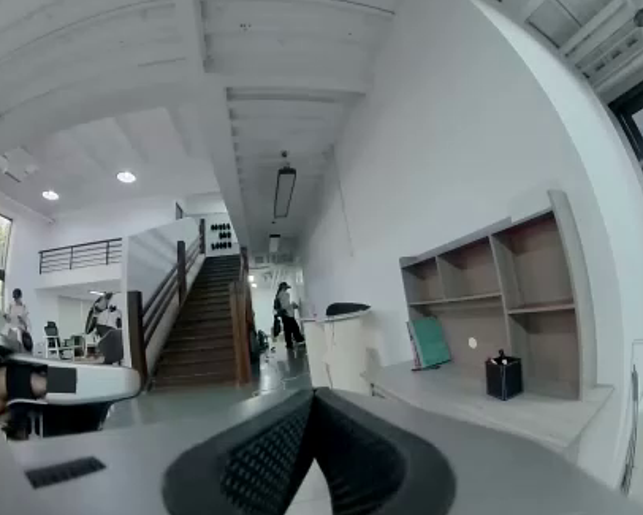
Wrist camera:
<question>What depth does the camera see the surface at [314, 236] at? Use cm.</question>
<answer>It's roughly 385.8 cm from the lens.</answer>
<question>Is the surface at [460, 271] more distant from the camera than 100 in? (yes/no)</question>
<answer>no</answer>
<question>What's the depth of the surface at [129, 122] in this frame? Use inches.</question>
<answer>I'd estimate 89.9 in.</answer>
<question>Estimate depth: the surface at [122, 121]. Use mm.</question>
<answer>That's 2223 mm.</answer>
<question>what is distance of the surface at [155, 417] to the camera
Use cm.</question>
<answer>Its depth is about 158.9 cm.</answer>
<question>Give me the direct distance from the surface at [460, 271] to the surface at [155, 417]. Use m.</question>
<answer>Approximately 2.568 m.</answer>
